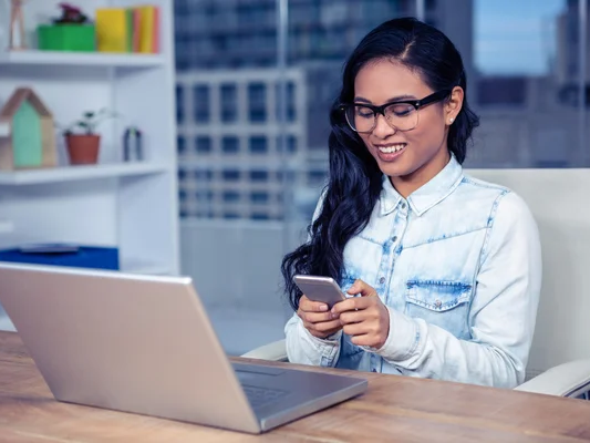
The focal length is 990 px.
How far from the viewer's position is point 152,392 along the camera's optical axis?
1.11m

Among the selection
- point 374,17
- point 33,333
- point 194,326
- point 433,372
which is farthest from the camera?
point 374,17

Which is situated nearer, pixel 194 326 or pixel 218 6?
pixel 194 326

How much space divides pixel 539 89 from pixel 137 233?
2.70 metres

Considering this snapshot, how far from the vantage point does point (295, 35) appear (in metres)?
6.16

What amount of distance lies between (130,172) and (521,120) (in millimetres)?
2880

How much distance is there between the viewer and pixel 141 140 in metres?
3.44

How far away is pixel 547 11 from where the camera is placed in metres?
5.02

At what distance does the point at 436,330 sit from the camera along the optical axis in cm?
148

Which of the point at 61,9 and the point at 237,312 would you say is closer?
the point at 61,9

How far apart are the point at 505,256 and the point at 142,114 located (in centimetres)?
214

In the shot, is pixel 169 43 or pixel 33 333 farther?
pixel 169 43

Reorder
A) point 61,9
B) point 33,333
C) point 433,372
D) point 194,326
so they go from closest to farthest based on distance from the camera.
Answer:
point 194,326 → point 33,333 → point 433,372 → point 61,9

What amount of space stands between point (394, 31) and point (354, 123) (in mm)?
167

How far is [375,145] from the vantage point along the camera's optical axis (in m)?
1.64

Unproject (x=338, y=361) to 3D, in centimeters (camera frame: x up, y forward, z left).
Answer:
(-24, 171, -7)

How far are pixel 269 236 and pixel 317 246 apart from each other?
13.6 ft

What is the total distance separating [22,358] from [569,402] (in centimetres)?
80

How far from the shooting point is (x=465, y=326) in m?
1.63

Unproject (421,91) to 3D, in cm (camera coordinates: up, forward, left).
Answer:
(21, 162, -21)

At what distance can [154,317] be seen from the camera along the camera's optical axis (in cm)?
103

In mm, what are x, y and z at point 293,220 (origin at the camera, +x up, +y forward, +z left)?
(3, 5309, 6)

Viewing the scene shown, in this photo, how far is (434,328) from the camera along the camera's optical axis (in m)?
1.48
